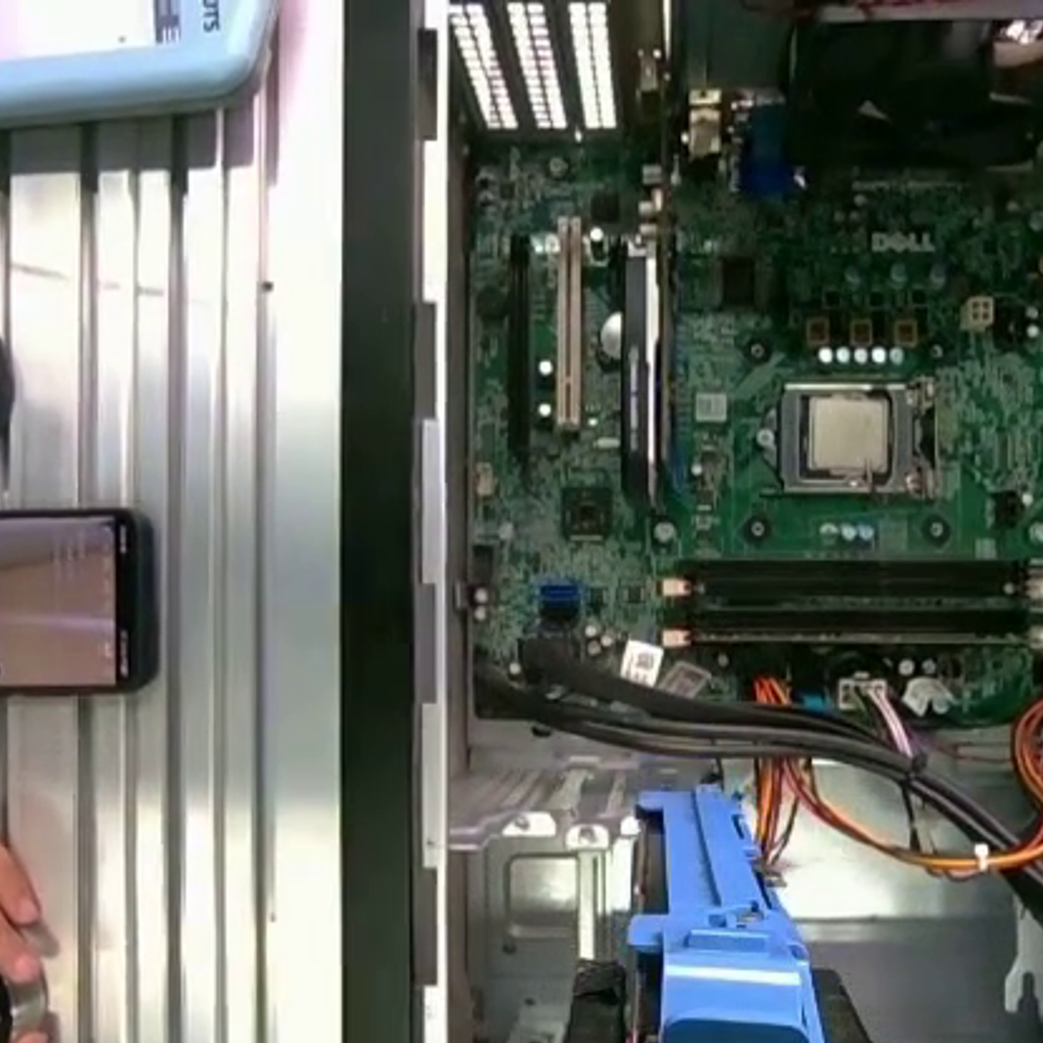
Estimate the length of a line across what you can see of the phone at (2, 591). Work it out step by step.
Actual size ≈ 7.6 cm
Edge pixels: (2, 513), (2, 692)
Size in the image = 692 - 513 = 179 px
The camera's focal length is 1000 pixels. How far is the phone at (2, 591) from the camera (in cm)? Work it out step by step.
Distance = focal length · actual size / size in the image = 1000 · 7.6 / 179 = 42.5 cm
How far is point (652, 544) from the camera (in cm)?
41.3
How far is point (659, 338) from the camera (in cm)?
34.4
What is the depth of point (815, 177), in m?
0.414
